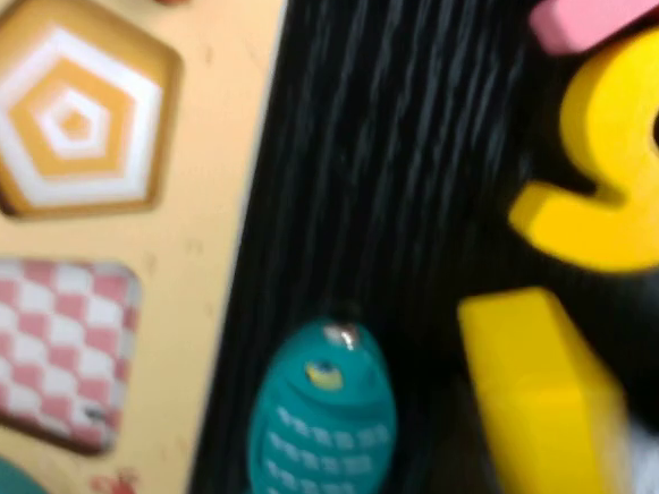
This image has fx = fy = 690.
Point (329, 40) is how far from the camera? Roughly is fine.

Point (329, 40) sits about 92 millimetres away.

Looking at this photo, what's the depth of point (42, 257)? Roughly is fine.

Roughly 91 millimetres from the viewpoint.

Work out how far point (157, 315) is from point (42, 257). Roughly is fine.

They're about 16 millimetres apart.

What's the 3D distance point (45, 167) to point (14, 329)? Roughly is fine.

roughly 22 millimetres

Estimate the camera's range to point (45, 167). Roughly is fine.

Its depth is about 90 millimetres.

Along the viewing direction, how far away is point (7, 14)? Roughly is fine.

86 millimetres, roughly.

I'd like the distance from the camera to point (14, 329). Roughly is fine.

Roughly 93 millimetres.

